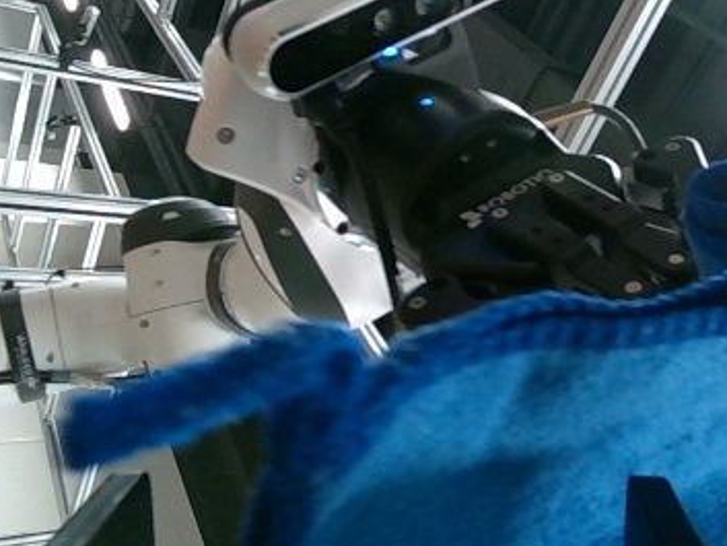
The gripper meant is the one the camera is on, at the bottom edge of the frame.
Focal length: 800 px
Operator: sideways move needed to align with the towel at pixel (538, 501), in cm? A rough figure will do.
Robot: 3 right
